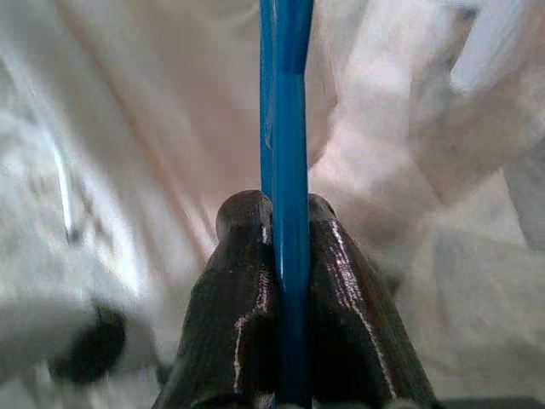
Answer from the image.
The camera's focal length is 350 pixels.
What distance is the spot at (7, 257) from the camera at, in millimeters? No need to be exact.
919
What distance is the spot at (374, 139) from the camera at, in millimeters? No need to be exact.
789
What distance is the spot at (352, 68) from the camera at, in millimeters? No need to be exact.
866
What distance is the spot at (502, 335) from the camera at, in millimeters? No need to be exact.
615
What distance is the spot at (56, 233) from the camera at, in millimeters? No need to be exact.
906
